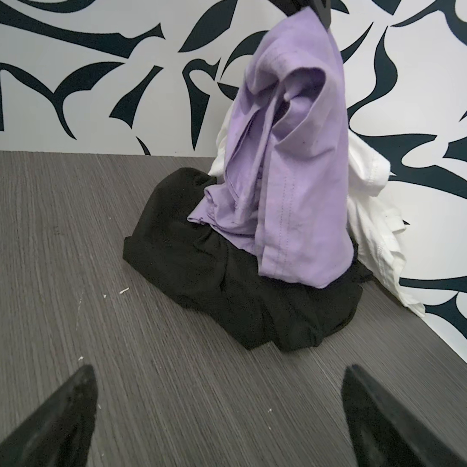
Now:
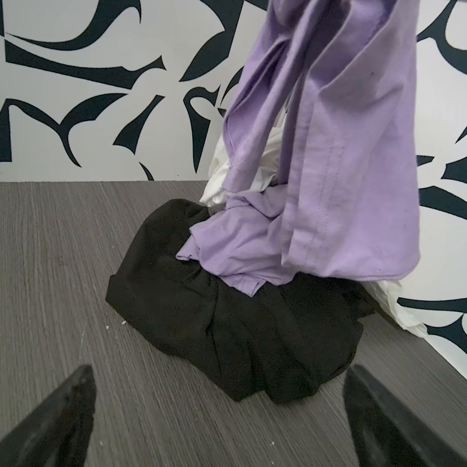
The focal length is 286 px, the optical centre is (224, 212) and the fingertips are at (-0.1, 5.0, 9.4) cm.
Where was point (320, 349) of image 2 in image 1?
[324, 308]
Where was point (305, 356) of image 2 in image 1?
[310, 312]
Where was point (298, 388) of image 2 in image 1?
[304, 338]
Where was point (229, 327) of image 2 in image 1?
[240, 284]
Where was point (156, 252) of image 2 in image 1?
[167, 216]
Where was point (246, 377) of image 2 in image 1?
[258, 328]
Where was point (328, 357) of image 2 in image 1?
[331, 314]
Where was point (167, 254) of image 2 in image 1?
[177, 219]
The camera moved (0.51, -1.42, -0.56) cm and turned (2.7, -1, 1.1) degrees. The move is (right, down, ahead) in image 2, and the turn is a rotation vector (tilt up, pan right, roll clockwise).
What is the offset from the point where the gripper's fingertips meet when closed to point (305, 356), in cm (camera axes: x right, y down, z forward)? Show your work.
In image 1: (310, 312)
Lens distortion: small, but non-square pixels can throw off triangulation
Depth ≈ 28.0 cm
Right of the camera ≈ 7.9 cm
Down from the camera ≈ 13.2 cm
Offset = (right, down, depth) - fingertips = (7.9, 13.2, 28.0) - (-0.1, 5.0, 9.4) = (8.0, 8.2, 18.6) cm
Is that point where the fingertips would close? no
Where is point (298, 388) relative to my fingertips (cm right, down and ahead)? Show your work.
In image 1: (304, 338)
Lens distortion: small, but non-square pixels can throw off triangulation
Depth ≈ 27.0 cm
Right of the camera ≈ 7.0 cm
Down from the camera ≈ 15.6 cm
Offset = (right, down, depth) - fingertips = (7.0, 15.6, 27.0) - (-0.1, 5.0, 9.4) = (7.1, 10.6, 17.6) cm
Is that point where the fingertips would close? no
